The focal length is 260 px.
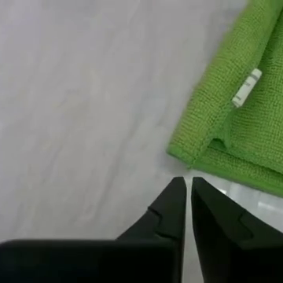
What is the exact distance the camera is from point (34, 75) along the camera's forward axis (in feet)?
0.548

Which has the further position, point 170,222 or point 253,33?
point 253,33

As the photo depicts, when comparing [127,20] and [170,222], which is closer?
[170,222]

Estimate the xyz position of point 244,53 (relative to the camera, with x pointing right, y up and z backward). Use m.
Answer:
(0.061, 0.052, -0.145)

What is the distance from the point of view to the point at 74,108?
0.525 feet

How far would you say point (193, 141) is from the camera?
0.437 feet

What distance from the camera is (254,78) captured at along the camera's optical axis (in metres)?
0.141

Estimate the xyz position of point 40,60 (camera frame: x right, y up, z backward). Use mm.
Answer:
(-64, 52, -170)

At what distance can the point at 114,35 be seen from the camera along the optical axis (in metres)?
0.173

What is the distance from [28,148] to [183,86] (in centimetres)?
10.1

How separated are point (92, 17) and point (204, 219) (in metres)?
0.157

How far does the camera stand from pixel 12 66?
6.67 inches

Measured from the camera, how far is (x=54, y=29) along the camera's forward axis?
0.176 metres

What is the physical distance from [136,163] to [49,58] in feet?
0.294

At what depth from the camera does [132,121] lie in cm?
15.6

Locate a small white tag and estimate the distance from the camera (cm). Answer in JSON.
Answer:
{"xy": [246, 87], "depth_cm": 13.8}
